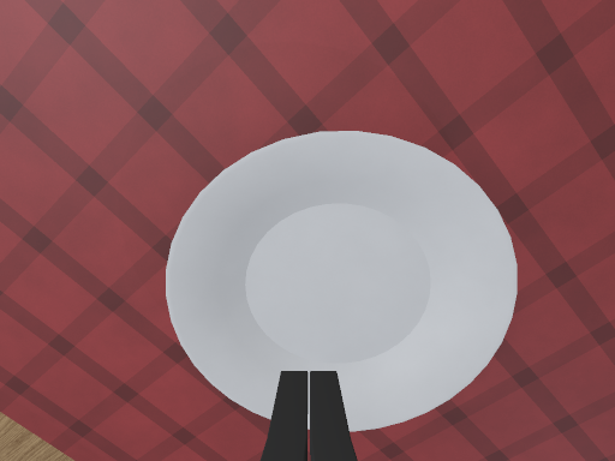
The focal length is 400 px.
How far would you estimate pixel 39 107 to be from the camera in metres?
0.214

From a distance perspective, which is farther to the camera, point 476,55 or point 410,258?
point 410,258

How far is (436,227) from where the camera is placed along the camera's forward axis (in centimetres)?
22.3

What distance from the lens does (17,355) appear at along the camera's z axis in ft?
0.927

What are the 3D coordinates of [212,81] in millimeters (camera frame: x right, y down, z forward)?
(-50, -78, 206)

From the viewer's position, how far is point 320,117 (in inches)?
8.31

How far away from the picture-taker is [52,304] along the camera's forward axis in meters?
0.264

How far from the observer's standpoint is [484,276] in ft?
0.744

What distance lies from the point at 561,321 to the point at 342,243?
0.153 meters

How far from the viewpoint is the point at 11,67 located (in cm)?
20.7

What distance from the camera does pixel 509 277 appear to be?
0.723 feet

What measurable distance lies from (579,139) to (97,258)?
0.288m

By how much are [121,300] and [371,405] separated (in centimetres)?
18.1

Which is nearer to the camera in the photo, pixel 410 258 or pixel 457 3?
pixel 457 3

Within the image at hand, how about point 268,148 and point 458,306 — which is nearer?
point 268,148

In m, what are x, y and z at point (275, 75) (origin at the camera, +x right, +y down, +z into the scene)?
(-0.016, -0.080, 0.204)

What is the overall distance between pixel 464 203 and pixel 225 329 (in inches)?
6.39

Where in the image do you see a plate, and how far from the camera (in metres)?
(342,275), 0.243 metres
